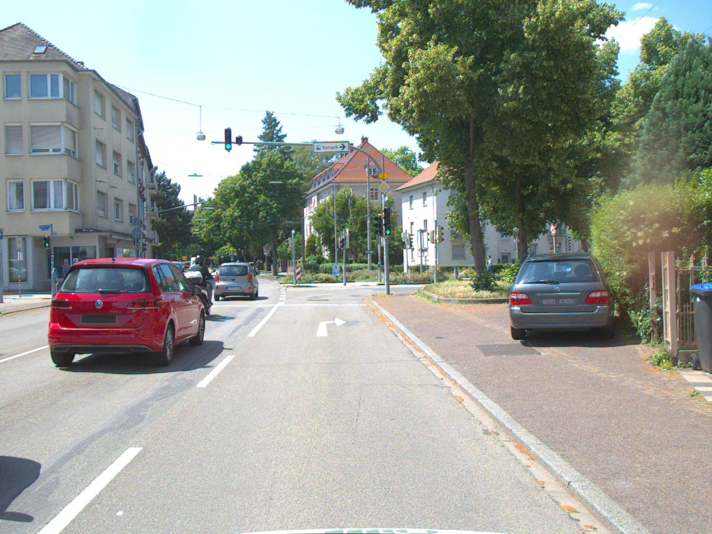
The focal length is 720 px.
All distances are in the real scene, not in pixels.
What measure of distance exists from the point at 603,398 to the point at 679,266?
196 inches

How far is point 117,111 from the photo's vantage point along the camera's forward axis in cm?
4921

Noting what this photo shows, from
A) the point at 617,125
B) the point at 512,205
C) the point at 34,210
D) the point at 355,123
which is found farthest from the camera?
the point at 34,210

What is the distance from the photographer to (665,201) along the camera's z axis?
12.2 m

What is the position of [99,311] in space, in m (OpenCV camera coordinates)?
(-3.67, 0.61, 10.20)

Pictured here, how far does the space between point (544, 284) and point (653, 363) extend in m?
2.62

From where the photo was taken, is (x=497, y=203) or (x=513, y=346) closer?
(x=513, y=346)

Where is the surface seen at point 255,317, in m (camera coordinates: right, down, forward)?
(-2.81, 1.34, 20.05)

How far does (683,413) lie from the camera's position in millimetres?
6840

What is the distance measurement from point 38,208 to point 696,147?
3724 cm

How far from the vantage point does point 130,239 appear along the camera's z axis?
4594 cm

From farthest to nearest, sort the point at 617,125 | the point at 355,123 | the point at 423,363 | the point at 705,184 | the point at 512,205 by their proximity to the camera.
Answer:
1. the point at 617,125
2. the point at 512,205
3. the point at 355,123
4. the point at 705,184
5. the point at 423,363

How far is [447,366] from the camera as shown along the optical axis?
10603mm

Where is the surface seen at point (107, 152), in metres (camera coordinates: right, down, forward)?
(-15.94, -7.00, 45.71)

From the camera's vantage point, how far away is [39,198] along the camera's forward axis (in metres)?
42.0

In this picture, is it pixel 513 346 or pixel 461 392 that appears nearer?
pixel 461 392

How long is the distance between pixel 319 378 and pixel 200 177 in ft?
190

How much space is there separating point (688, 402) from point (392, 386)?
11.2 ft

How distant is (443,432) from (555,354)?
4995 millimetres

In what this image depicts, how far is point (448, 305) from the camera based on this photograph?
21763 millimetres

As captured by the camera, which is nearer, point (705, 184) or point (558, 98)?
point (705, 184)

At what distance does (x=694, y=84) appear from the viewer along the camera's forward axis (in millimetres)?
15793

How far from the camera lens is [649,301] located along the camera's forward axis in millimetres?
12164
